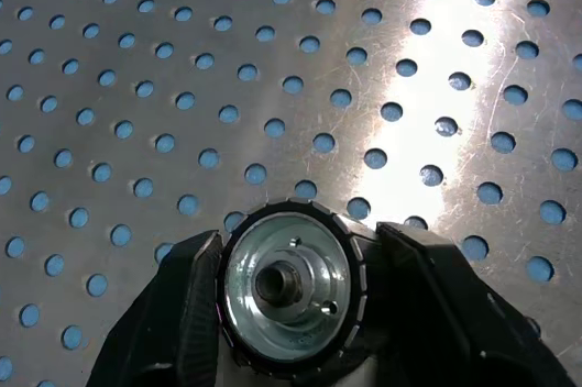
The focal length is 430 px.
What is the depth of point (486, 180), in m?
0.111
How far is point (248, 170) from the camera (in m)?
0.124
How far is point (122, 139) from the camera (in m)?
0.135
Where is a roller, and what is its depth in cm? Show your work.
Pixel: (288, 294)
Edges: (278, 377), (313, 201)
Size in the image = sqrt((313 - 278)**2 + (377 - 201)**2) = 179 px
Real size ~ 4.1 cm
Depth = focal length * real size / size in the image = 430 * 4.1 / 179 = 9.8 cm
